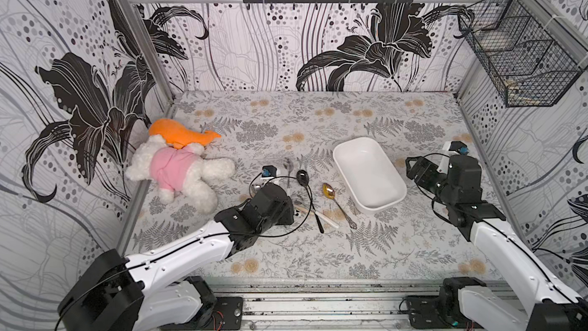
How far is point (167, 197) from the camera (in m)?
0.91
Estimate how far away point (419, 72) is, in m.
1.21
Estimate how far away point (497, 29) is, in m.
1.00
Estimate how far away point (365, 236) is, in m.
0.88
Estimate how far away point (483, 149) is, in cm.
112.3
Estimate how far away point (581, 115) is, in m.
0.75
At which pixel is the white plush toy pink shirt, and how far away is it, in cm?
(172, 158), 93.6 cm
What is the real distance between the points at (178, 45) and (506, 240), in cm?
108.8
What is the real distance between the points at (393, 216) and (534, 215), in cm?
39.8
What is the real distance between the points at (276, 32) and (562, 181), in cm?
93.3
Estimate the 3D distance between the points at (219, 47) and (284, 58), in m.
0.24
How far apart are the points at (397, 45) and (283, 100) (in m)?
0.48
